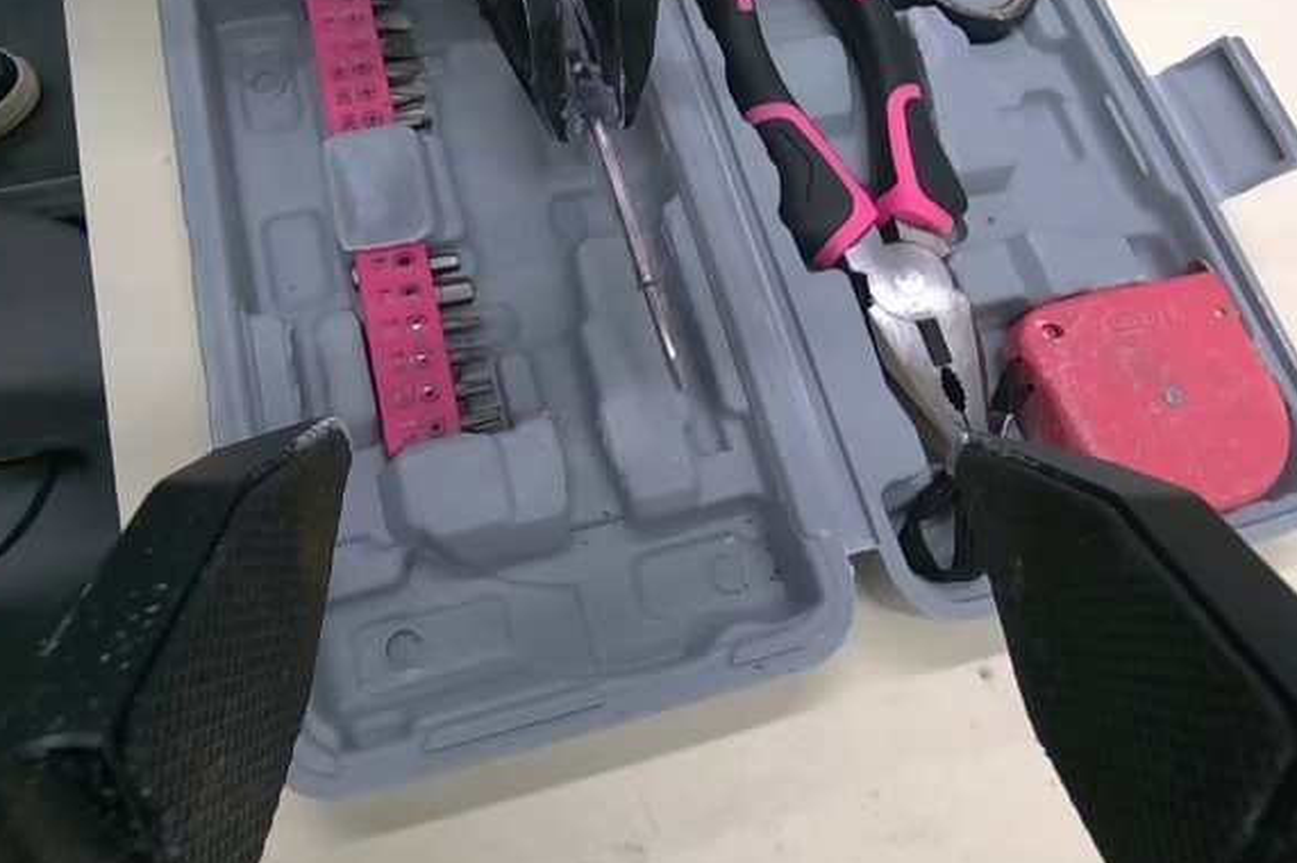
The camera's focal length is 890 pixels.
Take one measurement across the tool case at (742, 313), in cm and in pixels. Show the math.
Real size ≈ 24.4 cm
Opposite edges: (208, 382), (1238, 251)
Size in pixels = √((1238 − 208)² + (382 − 251)²) = 1038 px
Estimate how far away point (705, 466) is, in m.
0.192
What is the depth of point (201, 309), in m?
0.193
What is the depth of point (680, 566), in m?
0.189
